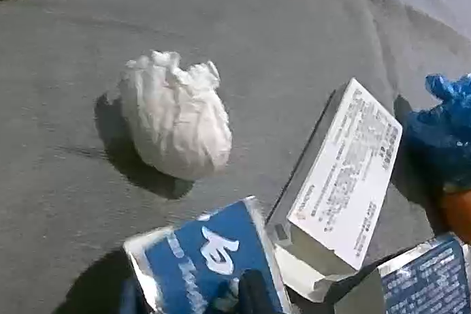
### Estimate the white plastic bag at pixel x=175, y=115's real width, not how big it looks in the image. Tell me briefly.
Just about 3.7 centimetres.

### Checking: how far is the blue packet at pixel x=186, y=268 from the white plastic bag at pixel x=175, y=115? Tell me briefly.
Best guess: 5.6 centimetres.

